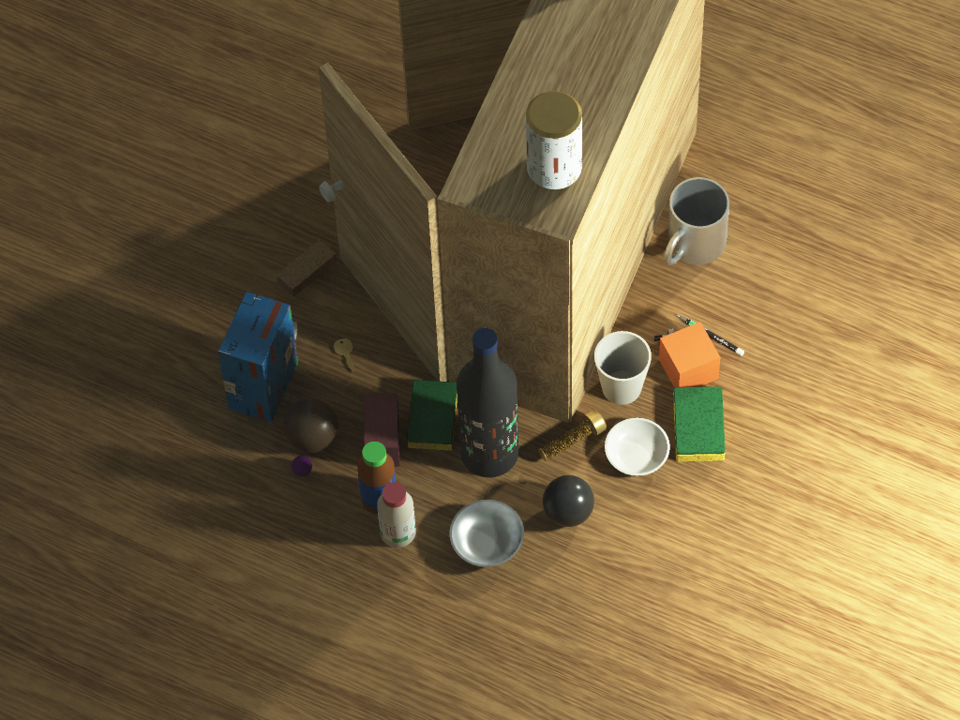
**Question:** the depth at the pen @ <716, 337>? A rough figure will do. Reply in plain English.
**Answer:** It's about 4.4 m away.

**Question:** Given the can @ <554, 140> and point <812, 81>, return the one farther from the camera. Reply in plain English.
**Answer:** Point <812, 81>.

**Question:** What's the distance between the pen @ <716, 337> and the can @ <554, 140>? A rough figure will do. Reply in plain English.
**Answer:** Roughly 0.6 m.

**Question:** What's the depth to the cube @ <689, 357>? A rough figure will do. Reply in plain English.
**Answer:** Around 4.3 m.

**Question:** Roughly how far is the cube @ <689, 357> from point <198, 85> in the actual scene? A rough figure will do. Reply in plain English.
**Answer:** Around 0.8 m.

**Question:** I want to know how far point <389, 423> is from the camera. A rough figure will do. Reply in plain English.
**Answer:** 4.3 m from the camera.

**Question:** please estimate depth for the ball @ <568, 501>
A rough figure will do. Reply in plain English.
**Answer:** It's 4.2 m away.

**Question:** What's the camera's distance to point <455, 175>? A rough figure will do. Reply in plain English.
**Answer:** It's 4.0 m away.

